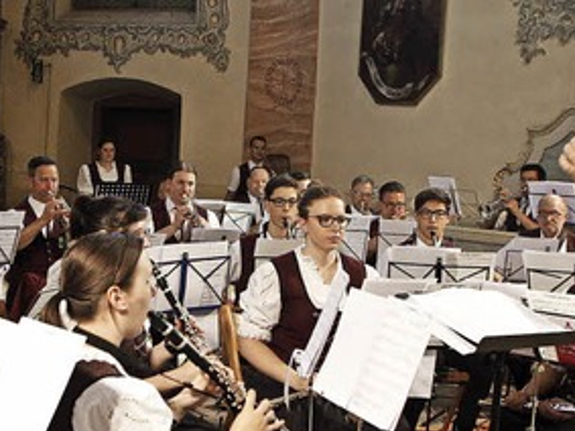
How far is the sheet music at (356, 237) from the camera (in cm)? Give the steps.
Endpoints: (366, 215), (358, 258)
Physical span: about 25.0 cm
Span in pixels = sqrt((366 - 358)^2 + (258 - 215)^2) = 44 px
Focal length: about 1180 px
Distance from the camera = focal length * physical span / span in pixels = 1180 * 25.0 / 44 = 670.5 cm
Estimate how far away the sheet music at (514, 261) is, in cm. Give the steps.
Endpoints: (497, 279), (546, 238)
Physical span: about 35.6 cm
Span in pixels = sqrt((546 - 497)^2 + (279 - 238)^2) = 64 px
Distance from the camera = focal length * physical span / span in pixels = 1180 * 35.6 / 64 = 656.4 cm
